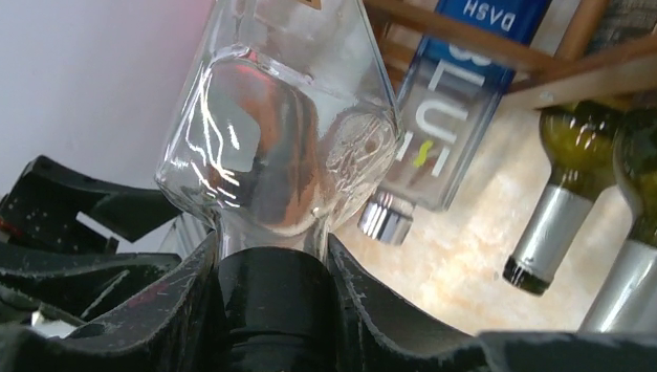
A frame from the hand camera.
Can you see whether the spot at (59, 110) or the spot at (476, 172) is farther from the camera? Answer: The spot at (59, 110)
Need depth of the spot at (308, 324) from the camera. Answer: 3.0in
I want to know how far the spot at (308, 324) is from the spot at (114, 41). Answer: 27.2in
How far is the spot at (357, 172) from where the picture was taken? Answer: 5.3in
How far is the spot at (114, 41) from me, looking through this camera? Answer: 25.3in
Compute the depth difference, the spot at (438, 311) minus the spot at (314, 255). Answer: 12.8in
